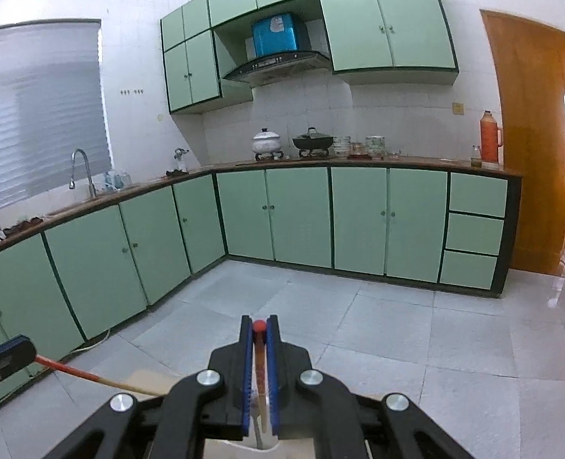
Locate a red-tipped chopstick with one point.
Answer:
(259, 368)

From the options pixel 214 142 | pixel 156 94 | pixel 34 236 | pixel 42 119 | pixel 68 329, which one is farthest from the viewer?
pixel 214 142

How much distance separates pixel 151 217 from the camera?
5.245ft

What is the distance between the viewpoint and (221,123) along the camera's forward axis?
255.1 centimetres

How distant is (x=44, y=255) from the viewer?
1.006m

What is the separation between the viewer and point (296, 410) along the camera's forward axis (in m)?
0.063

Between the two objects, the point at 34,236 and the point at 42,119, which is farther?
the point at 42,119

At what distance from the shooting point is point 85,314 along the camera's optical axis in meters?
1.205

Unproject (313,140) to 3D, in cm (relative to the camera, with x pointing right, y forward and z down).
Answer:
(21.9, 184.7, -61.4)

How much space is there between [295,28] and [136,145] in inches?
61.67

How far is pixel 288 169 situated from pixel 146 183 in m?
0.959

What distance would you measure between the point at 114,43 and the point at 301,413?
265.1 centimetres

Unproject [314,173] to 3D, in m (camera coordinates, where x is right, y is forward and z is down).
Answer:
(0.205, 1.719, -0.352)

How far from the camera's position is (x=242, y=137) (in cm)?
248.3

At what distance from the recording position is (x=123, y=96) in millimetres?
1815

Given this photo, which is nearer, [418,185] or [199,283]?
[418,185]

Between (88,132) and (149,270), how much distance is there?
1172mm

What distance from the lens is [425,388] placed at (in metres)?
0.890
